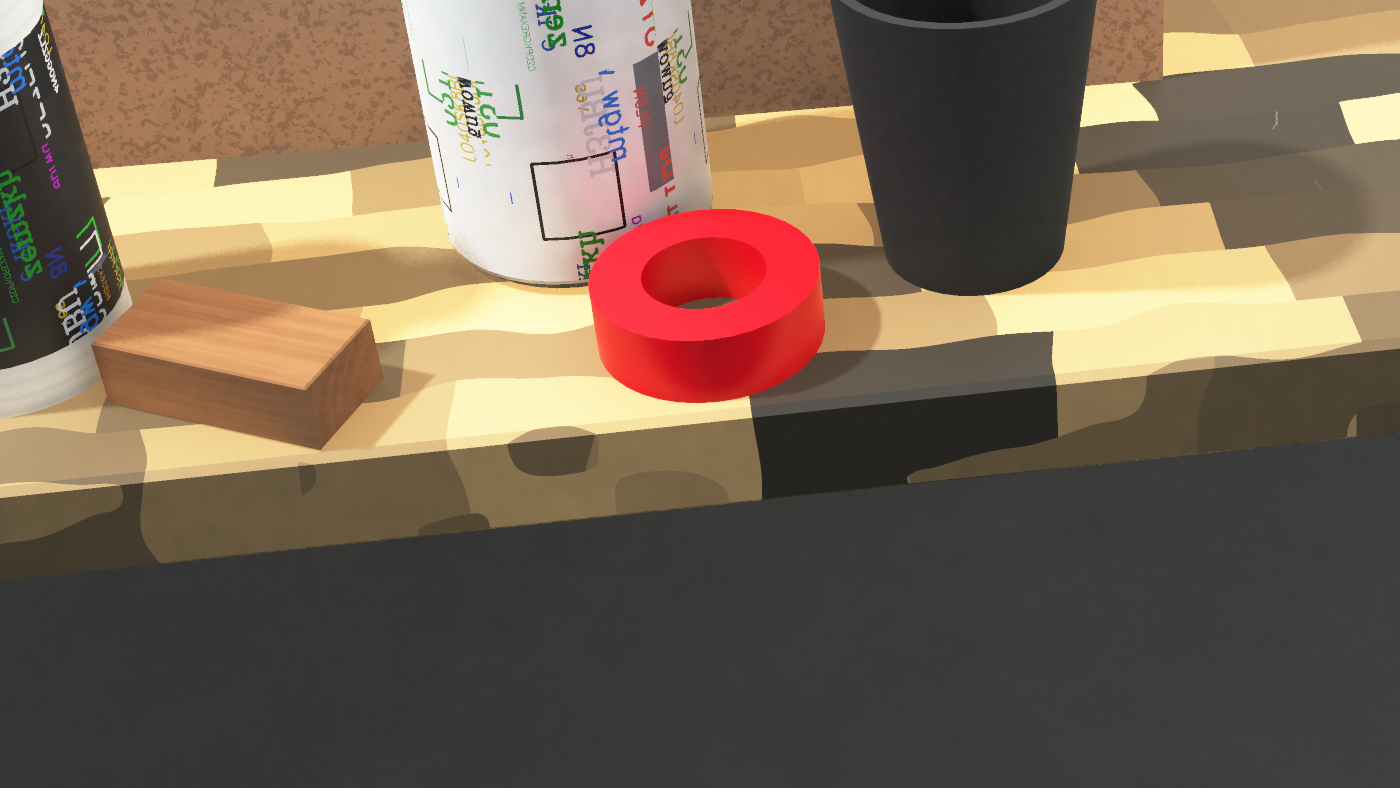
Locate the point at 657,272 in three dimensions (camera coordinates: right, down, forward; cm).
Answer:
(-1.1, -3.1, 62.4)

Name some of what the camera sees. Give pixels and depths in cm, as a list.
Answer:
- block [239,362]: 60.0 cm

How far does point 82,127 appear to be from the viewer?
71.4cm

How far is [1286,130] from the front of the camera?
2.205ft

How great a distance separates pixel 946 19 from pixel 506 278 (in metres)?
0.134

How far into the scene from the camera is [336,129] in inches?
28.09

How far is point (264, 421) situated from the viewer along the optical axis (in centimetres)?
60.2

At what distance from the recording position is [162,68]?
0.702 metres

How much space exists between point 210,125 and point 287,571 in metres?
0.877

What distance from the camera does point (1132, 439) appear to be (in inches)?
23.84

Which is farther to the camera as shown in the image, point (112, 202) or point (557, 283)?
point (112, 202)

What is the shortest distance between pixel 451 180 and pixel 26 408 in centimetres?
12.4

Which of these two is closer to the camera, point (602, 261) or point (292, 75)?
point (602, 261)

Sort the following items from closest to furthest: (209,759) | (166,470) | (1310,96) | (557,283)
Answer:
(166,470)
(557,283)
(1310,96)
(209,759)

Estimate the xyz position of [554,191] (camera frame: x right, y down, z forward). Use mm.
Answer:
(-37, -52, 623)

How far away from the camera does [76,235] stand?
0.613m

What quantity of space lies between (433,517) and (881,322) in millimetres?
124

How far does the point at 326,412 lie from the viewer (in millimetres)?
599
